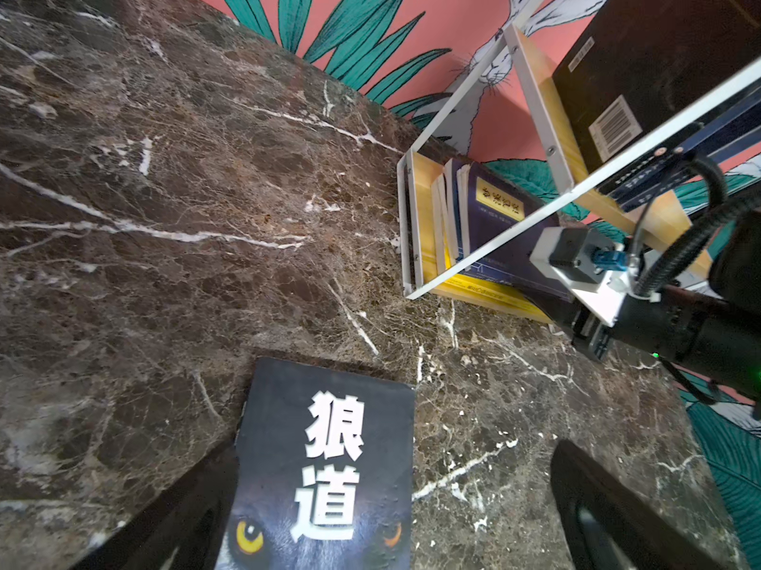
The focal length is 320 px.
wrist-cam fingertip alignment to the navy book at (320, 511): Left 50 mm; down 162 mm.
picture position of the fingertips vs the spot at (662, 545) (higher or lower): Higher.
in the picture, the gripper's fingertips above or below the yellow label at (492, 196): Below.
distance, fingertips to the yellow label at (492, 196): 362 mm.
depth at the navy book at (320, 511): 234 mm.
